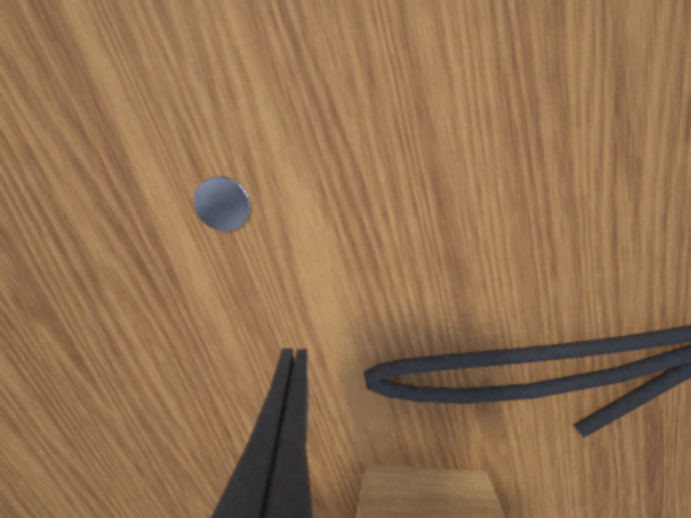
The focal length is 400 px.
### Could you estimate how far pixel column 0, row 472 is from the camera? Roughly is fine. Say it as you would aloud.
one hundred ninety-four millimetres

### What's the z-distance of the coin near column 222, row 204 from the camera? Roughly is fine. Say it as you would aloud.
one hundred forty-seven millimetres

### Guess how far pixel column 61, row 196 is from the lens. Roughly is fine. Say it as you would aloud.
one hundred forty-seven millimetres

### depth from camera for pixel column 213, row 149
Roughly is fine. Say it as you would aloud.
one hundred forty-two millimetres

